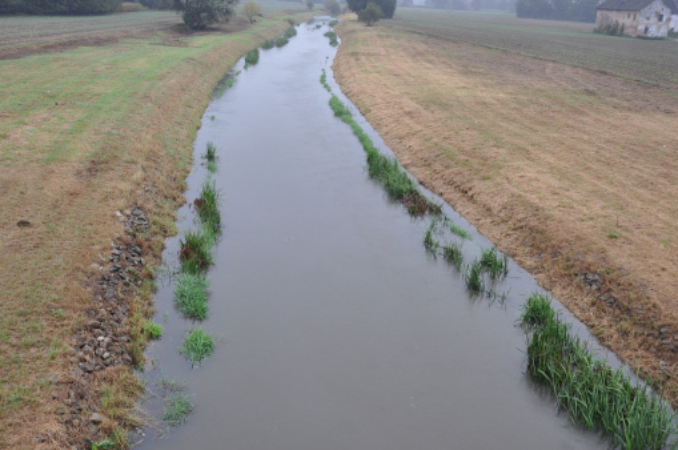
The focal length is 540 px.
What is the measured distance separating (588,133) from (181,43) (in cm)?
3214

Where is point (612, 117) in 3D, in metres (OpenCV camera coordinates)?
(10.68, -4.20, 21.00)

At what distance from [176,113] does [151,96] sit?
58.9 inches

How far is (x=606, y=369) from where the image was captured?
26.5ft

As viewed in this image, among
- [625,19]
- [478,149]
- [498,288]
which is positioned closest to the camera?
[498,288]

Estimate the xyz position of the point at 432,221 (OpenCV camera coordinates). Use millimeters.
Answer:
(2373, -90, 13686)

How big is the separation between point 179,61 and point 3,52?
9.01m

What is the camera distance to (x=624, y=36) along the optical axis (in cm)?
7518

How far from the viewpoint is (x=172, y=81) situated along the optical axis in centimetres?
2531

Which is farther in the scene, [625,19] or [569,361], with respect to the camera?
[625,19]

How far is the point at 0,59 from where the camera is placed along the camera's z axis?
27.0 m

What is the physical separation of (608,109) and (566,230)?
13.2m

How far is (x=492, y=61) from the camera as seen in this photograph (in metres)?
37.4

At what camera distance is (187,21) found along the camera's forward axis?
166 ft

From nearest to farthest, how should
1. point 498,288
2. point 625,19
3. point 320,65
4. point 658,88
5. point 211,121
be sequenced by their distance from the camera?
point 498,288 < point 211,121 < point 658,88 < point 320,65 < point 625,19

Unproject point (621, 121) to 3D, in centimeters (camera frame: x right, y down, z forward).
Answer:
(1074, -394, 2043)

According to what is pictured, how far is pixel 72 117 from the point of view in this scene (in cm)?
1758

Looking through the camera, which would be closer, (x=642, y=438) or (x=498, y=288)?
(x=642, y=438)

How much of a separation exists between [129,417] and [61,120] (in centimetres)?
1318

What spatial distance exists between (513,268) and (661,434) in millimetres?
4922

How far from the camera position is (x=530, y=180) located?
1452cm

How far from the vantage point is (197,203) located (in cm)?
1401
